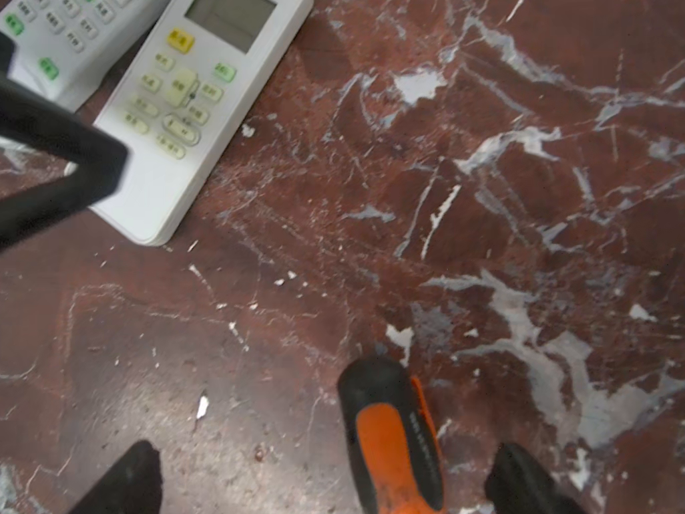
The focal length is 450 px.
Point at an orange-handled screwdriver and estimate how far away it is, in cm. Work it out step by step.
Pixel: (392, 445)
Opposite edges: (357, 490), (441, 475)
Size in pixels = √((441 − 357)² + (490 − 475)²) = 85 px
Real size ≈ 2.9 cm
Depth = focal length × real size ÷ size in pixels = 450 × 2.9 ÷ 85 = 15.4 cm
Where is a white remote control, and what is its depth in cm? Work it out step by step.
Pixel: (187, 91)
Opposite edges: (137, 55), (242, 120)
Size in pixels = √((242 − 137)² + (120 − 55)²) = 123 px
Real size ≈ 5.8 cm
Depth = focal length × real size ÷ size in pixels = 450 × 5.8 ÷ 123 = 21.2 cm
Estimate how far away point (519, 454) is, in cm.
8.7
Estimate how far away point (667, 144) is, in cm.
17.6
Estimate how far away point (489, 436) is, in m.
0.171
